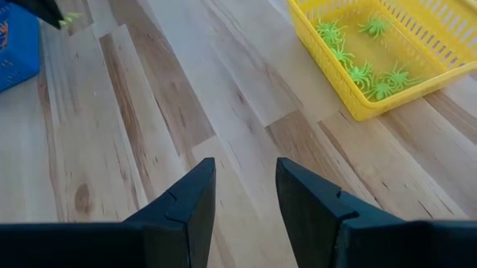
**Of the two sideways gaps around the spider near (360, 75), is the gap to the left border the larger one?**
Yes

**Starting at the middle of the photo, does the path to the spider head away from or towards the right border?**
Towards

